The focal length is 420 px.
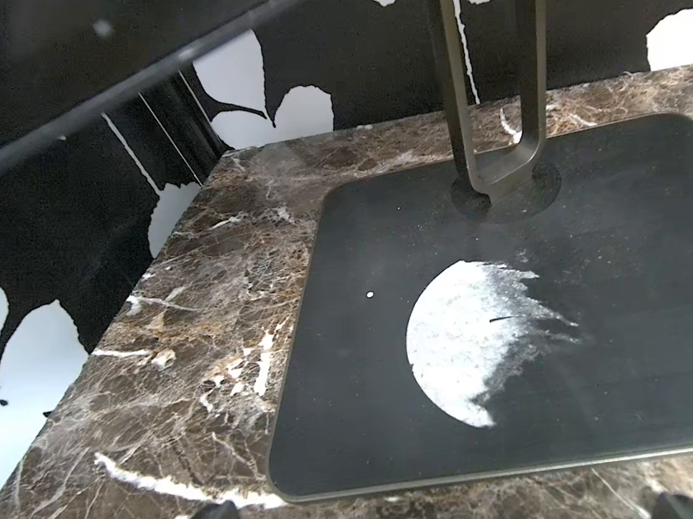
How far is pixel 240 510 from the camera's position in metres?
0.186

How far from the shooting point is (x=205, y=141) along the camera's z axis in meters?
0.463

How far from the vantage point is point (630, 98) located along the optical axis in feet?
0.975

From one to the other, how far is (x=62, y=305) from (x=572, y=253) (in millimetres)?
335

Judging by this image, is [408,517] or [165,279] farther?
[165,279]

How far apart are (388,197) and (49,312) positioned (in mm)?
238

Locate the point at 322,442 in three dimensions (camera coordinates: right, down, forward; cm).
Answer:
(-0.9, 7.6, 18.7)

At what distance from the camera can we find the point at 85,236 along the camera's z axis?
0.359m

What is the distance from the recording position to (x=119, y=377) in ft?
0.908

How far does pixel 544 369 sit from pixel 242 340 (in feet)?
0.558

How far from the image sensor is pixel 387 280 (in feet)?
0.787

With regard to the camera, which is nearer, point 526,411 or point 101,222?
point 526,411

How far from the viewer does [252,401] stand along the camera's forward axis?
8.81 inches

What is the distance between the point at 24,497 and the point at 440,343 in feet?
0.712

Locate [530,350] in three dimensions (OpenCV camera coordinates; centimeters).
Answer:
(8.3, 3.8, 17.2)

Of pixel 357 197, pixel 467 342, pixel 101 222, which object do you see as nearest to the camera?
pixel 467 342

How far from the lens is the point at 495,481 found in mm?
150

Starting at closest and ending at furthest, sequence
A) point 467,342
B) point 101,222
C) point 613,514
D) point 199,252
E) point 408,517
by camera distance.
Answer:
point 613,514, point 408,517, point 467,342, point 199,252, point 101,222

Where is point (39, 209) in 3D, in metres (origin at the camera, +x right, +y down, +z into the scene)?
(-0.203, -0.030, 0.339)

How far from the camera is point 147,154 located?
1.398 feet

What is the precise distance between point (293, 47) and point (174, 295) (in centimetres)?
22.4

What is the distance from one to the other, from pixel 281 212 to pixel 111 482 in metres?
0.192

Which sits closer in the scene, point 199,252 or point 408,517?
point 408,517
